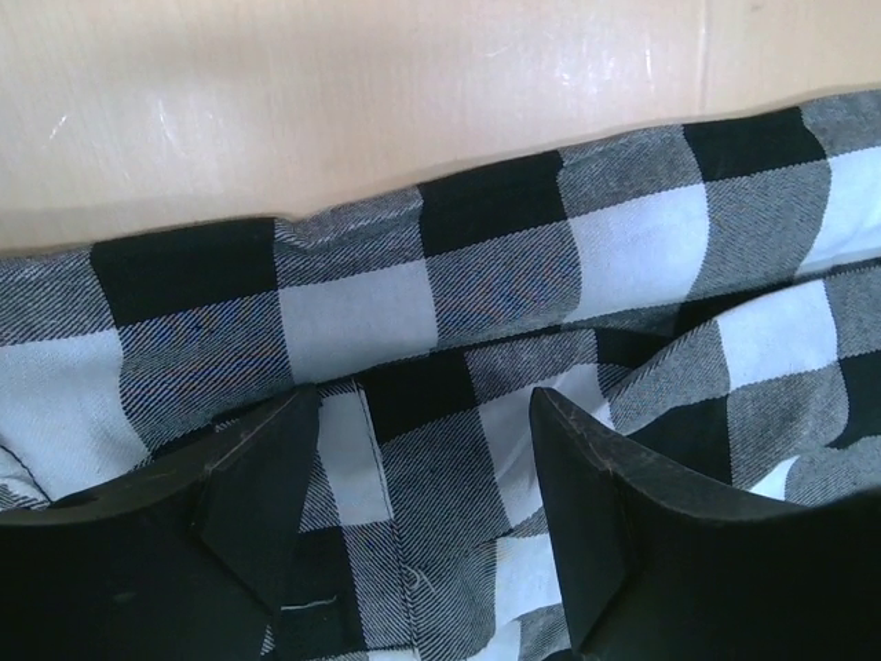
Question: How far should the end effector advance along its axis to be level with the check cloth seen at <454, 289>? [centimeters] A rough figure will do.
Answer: About 2 centimeters

